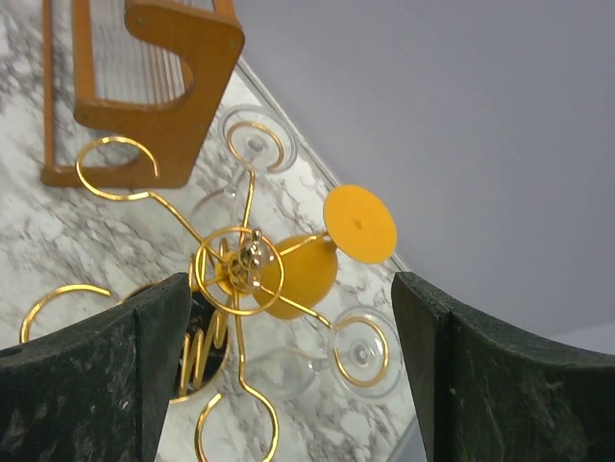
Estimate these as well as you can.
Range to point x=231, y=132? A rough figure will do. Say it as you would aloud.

thirty-one centimetres

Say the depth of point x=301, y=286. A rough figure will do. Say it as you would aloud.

thirty-seven centimetres

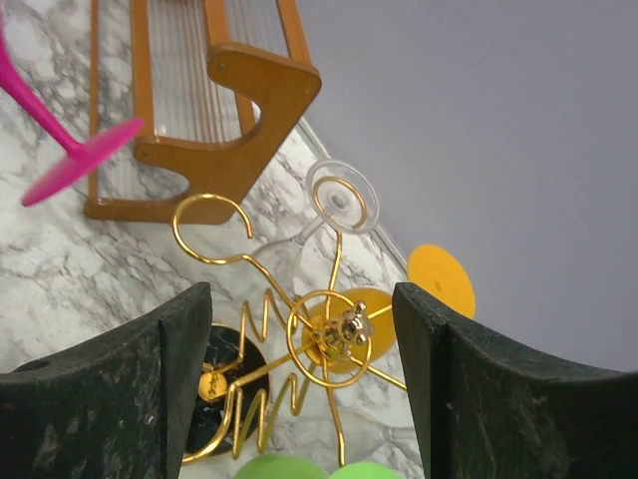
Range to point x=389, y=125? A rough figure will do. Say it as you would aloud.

sixty-nine centimetres

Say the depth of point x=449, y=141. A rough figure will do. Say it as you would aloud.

sixty-three centimetres

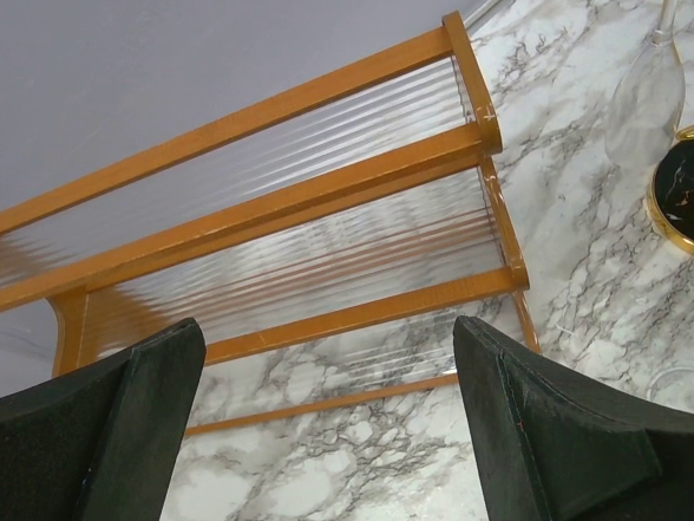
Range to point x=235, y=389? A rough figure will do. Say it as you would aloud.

sixty centimetres

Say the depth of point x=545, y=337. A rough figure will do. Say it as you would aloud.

forty-nine centimetres

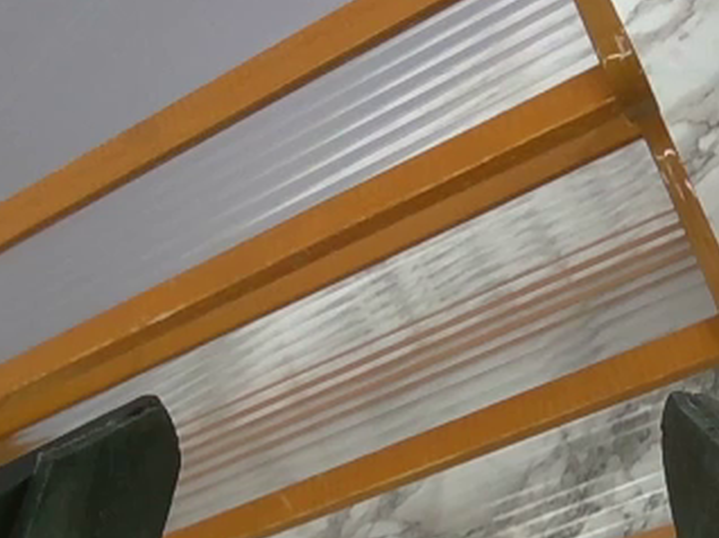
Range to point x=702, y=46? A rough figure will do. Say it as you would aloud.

sixty-one centimetres

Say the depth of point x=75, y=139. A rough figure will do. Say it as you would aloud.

sixty-two centimetres

